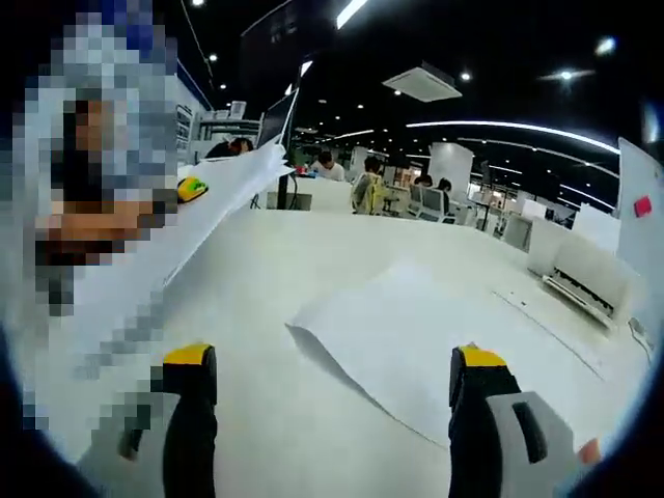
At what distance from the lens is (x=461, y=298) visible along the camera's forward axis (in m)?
0.242

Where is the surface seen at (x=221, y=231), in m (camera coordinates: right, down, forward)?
(-0.195, -0.035, 0.346)

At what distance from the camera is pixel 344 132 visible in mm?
4588

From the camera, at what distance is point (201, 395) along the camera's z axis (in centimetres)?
5.8

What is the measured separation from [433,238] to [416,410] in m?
0.487

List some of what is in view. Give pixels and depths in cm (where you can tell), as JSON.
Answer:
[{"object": "wide white worktop", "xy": [259, 311], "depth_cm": 17.6}, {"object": "white printer-like box", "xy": [581, 285]}]

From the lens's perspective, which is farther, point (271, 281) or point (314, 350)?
point (271, 281)

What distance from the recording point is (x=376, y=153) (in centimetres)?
469.8

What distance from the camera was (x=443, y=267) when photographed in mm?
338

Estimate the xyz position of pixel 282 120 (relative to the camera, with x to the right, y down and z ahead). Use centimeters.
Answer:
(-16.7, -43.7, 62.1)

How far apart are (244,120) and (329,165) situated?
7.174 feet

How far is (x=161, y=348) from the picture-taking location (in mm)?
109

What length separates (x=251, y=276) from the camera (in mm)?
228

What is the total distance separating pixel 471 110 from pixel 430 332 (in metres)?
4.496

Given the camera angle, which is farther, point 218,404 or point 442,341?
point 442,341

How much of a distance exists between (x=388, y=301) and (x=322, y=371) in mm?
117

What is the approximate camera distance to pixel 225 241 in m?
0.310

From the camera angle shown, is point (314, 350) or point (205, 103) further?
point (205, 103)
